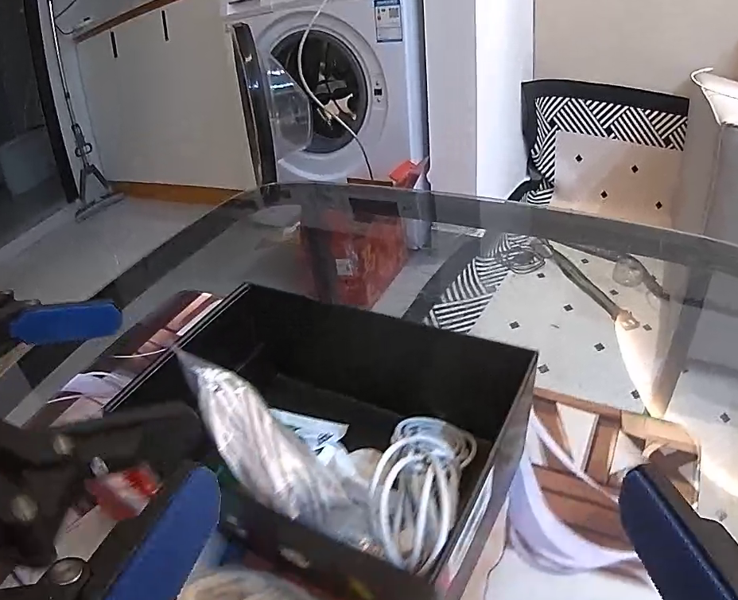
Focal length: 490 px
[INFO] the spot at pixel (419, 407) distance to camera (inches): 10.4
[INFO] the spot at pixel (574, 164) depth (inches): 58.1
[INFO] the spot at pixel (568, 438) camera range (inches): 9.9
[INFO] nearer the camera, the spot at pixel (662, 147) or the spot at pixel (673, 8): spot at pixel (673, 8)
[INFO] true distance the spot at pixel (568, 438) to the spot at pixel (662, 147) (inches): 55.9
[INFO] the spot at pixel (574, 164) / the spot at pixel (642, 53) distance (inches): 17.7
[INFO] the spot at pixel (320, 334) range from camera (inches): 10.8
